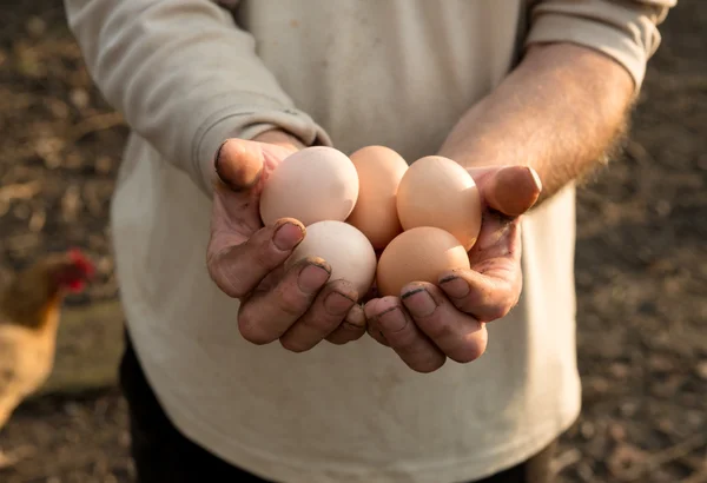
Question: Depth of the cluster of eggs from the viewer (centimeters)? Just the number.
Answer: 76.6

Question: Not the pixel distance, the real one: how far is the spot at pixel (165, 10) from the cluster of eggs seen at (376, 214) (centimeters)? Just the number.
Answer: 15.8

Question: Give me the depth of the egg seen at (377, 193). (Unit: centimeters) Just the number.
Answer: 75.9

Question: Would you say the spot at pixel (325, 20) sits under 200 centimeters away from the camera? Answer yes or no.
Answer: Yes

Question: Let me know the depth of the spot at pixel (549, 79). (Unit: centimeters) Just the number.
Answer: 77.6

Question: distance from the egg seen at (377, 193) to the spot at pixel (325, 20) (centimeters)? Just the number.
Answer: 10.0

Question: What is the depth value of the spot at pixel (599, 117) (centimeters)? Just the number.
Answer: 78.0

Question: Estimate the distance from the camera to the spot at pixel (165, 10). (Unit: centimeters) Just the number.
Answer: 75.6

